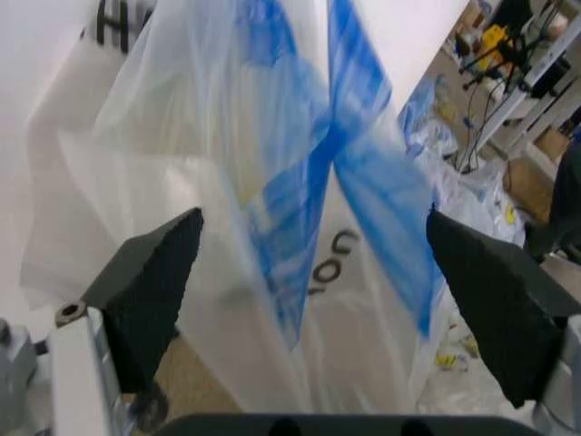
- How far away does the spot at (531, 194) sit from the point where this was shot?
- about 183 centimeters
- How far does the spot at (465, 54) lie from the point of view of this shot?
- about 277 centimeters
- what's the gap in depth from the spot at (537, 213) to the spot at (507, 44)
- about 62 centimeters
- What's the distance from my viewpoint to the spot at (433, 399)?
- about 71 centimeters
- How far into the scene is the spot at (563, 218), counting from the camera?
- about 148 centimeters
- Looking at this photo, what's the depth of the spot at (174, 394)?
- about 50 centimeters
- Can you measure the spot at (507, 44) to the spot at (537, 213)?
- about 125 centimeters
